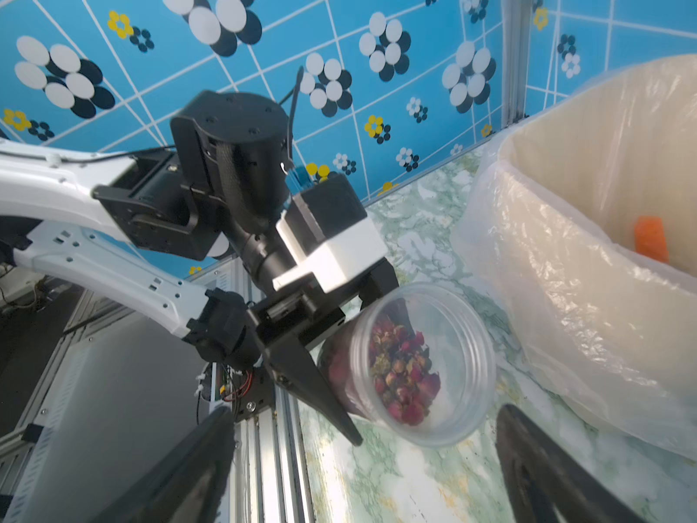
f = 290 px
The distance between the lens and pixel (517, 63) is 66.1 centimeters.
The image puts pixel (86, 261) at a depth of 35.6 centimeters.
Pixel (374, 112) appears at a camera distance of 65.0 centimeters.
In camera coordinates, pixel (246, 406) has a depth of 45.9 centimeters.
